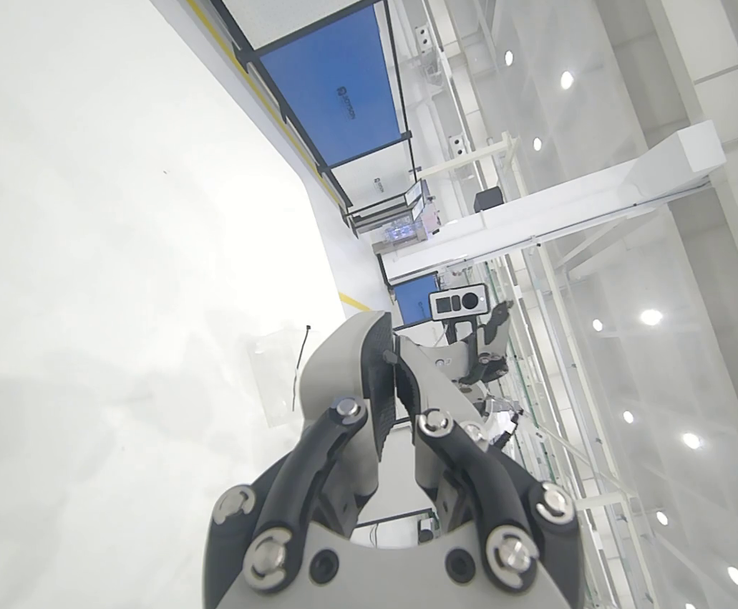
(1) Tell me the distance from the viewpoint to the spot at <144, 80>.
[a] 0.56 meters
[b] 0.33 meters
[c] 0.95 meters
Solution: [b]
(2) Which one's further back, the spot at <303, 175> or the spot at <374, 251>?
[a] the spot at <374, 251>
[b] the spot at <303, 175>
Solution: [a]
(3) Compute the depth of the spot at <138, 115> in camera coordinates.
[a] 0.30 meters
[b] 0.14 meters
Solution: [a]
(4) How much farther into the scene does the spot at <520, 145> lie than the spot at <385, 213>?
[a] 2.37 meters
[b] 1.25 meters
Solution: [b]
(5) Camera-to-spot at <625, 521> range?
[a] 16.05 meters
[b] 8.03 meters
[c] 32.05 meters
[d] 4.02 meters
Solution: [d]
(6) Compute the norm of the vector from the spot at <144, 80> to the spot at <520, 145>.
[a] 6.04 meters
[b] 13.13 meters
Solution: [a]
